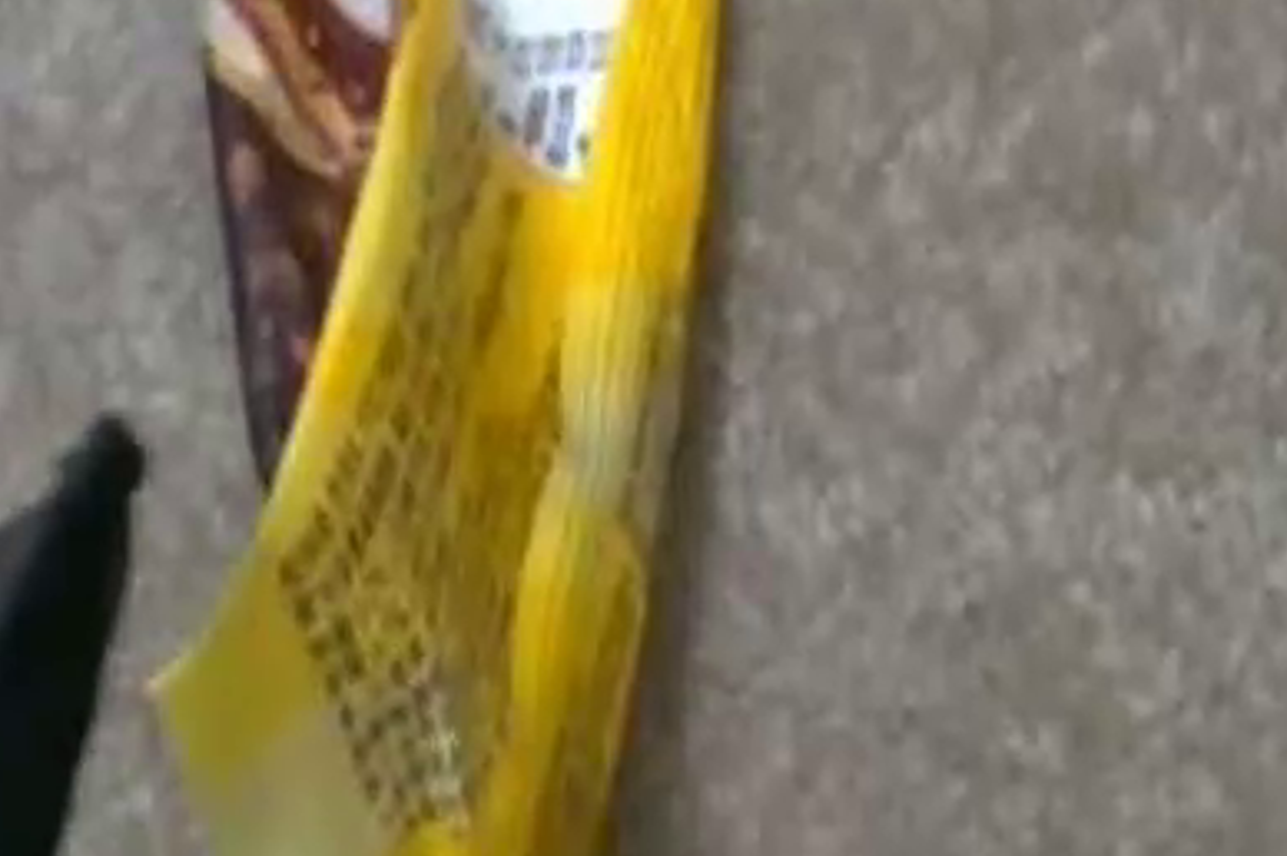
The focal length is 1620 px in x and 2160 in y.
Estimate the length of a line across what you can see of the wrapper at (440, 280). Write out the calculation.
Real size: about 5.2 cm
Edges: (234, 279), (701, 283)
Apparent size = sqrt((701 - 234)^2 + (283 - 279)^2) = 467 px
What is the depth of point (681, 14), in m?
0.178
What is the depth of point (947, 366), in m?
0.170
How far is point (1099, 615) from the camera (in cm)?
16.0
